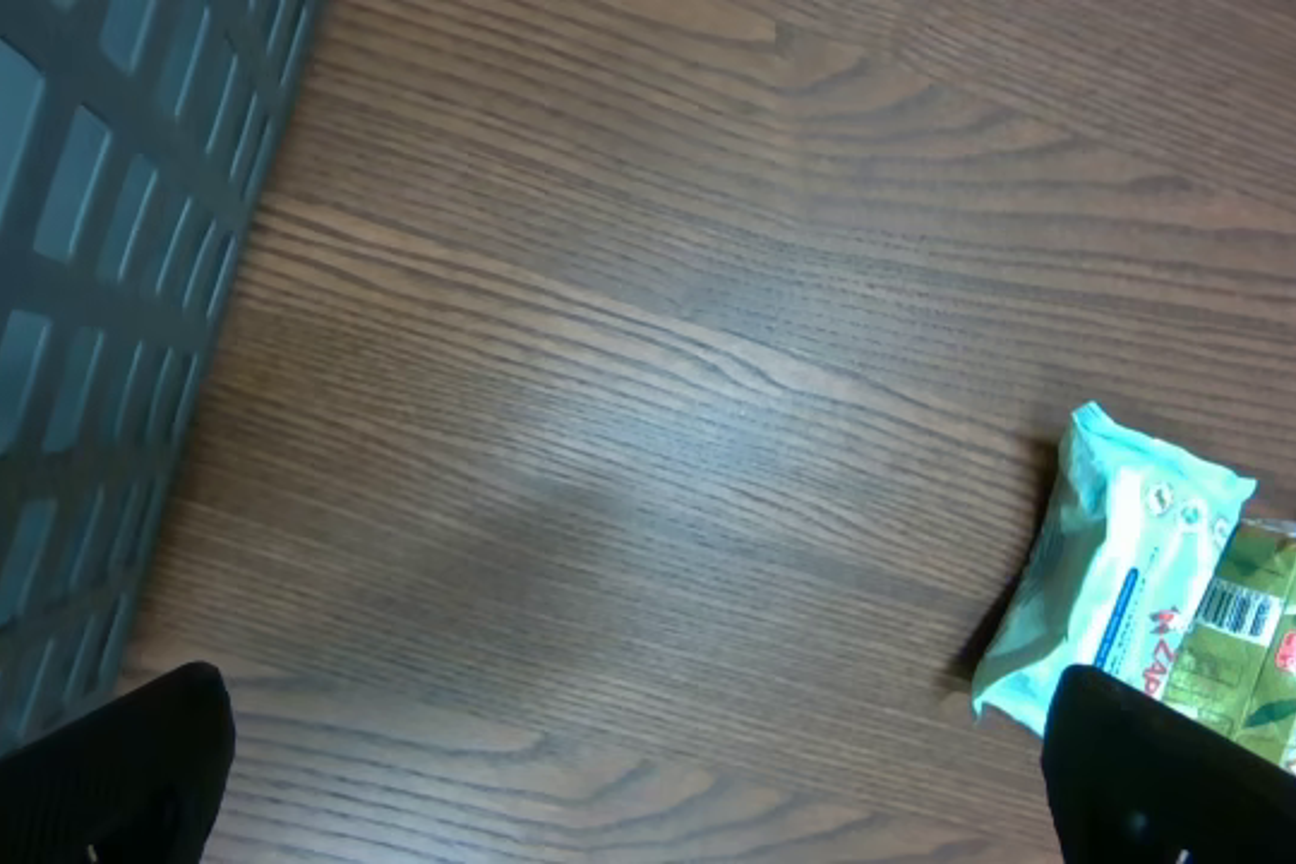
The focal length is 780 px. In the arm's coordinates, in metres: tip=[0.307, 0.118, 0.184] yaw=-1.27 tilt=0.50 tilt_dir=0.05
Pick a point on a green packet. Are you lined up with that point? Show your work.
Green packet: pixel (1280, 675)
Where the gripper would land: (552, 538)
Offset right in the image ~ 0.273 m
Offset up in the image ~ -0.051 m
Image right, in the arm's axes = (cos(yaw), sin(yaw)) = (cos(-1.27), sin(-1.27)) = (0.296, -0.955)
Image up, in the arm's axes = (-sin(yaw), cos(yaw)) = (0.955, 0.296)
Move = offset right * image right + offset up * image up = 0.273 * (0.296, -0.955) + (-0.051) * (0.955, 0.296) = (0.032, -0.276) m
Goal = tip + move = (0.307, 0.118) + (0.032, -0.276) = (0.339, -0.158) m
Length of the move = sqrt(0.032**2 + (-0.276)**2) = 0.278 m
Lined up (within 0.02 m)? 0.278 >= 0.02, so no
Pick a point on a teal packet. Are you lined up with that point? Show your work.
Teal packet: pixel (1146, 502)
Where the gripper would land: (552, 538)
Offset right in the image ~ 0.214 m
Offset up in the image ~ 0.014 m
Image right, in the arm's axes = (cos(yaw), sin(yaw)) = (cos(-1.27), sin(-1.27)) = (0.296, -0.955)
Image up, in the arm's axes = (-sin(yaw), cos(yaw)) = (0.955, 0.296)
Move = offset right * image right + offset up * image up = 0.214 * (0.296, -0.955) + 0.014 * (0.955, 0.296) = (0.077, -0.200) m
Goal = tip + move = (0.307, 0.118) + (0.077, -0.200) = (0.384, -0.082) m
Length of the move = sqrt(0.077**2 + (-0.200)**2) = 0.214 m
Lined up (within 0.02 m)? 0.214 >= 0.02, so no
